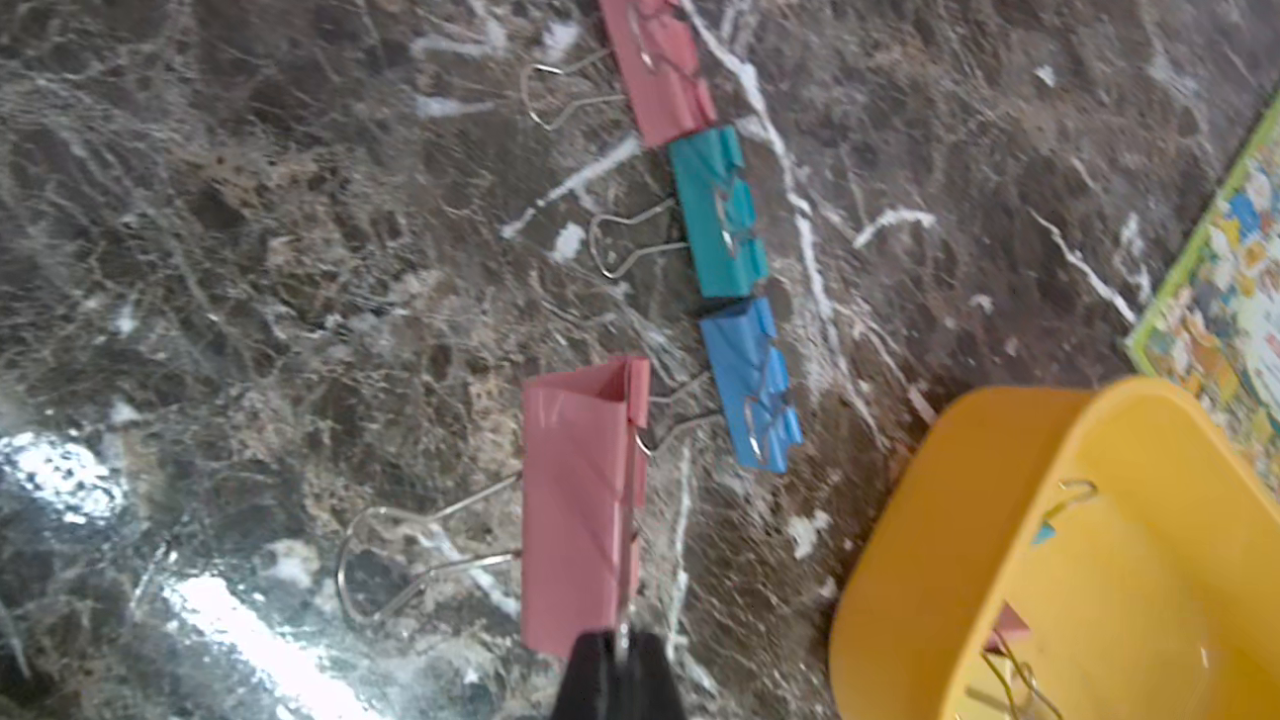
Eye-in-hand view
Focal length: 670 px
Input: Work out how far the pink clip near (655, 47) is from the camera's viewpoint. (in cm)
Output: 20.2 centimetres.
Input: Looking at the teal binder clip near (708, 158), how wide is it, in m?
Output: 0.024 metres.
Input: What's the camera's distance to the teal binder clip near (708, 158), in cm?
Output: 20.8 centimetres.
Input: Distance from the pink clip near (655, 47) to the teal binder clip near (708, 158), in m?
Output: 0.035 metres.
